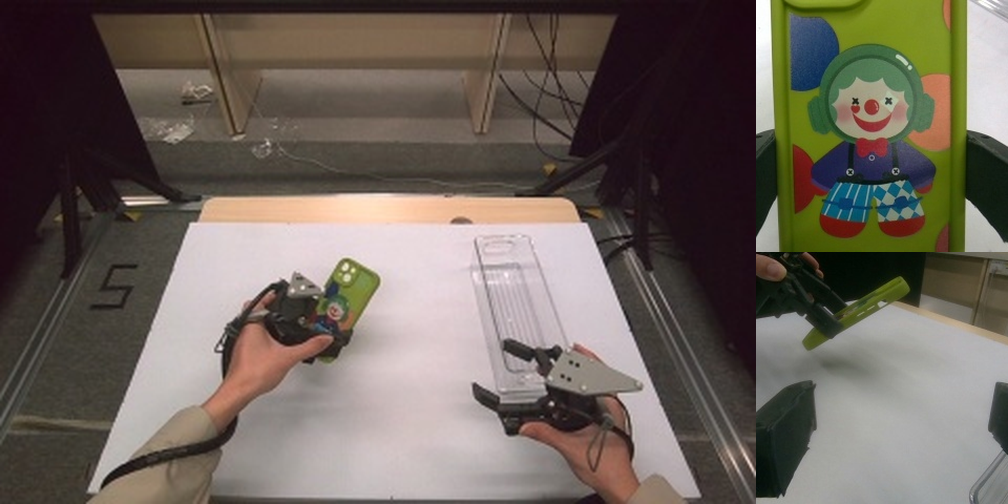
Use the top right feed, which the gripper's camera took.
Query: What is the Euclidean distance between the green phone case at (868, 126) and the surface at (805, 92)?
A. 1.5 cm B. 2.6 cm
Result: B. 2.6 cm
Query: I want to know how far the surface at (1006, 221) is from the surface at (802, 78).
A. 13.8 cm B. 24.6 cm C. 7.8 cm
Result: C. 7.8 cm
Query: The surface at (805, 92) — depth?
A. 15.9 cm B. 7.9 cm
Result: B. 7.9 cm
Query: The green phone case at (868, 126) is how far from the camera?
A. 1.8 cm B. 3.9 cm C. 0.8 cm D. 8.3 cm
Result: D. 8.3 cm
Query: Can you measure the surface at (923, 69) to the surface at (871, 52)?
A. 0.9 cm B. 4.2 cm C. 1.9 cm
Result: C. 1.9 cm
